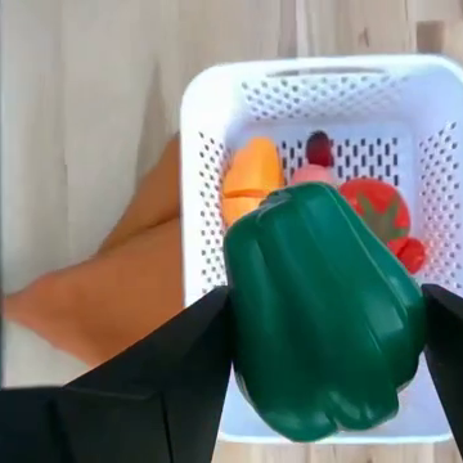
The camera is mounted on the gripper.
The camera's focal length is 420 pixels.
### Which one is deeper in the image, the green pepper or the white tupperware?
white tupperware

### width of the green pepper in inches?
1.6

